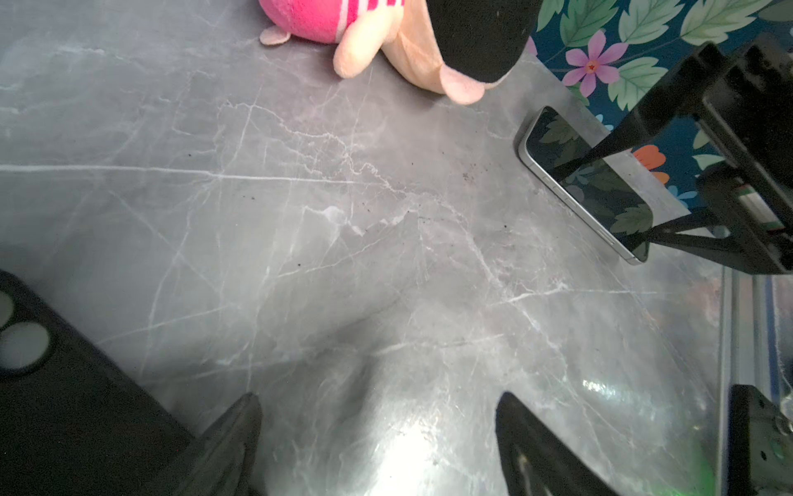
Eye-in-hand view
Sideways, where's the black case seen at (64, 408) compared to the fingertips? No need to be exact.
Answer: Should be 12 centimeters left.
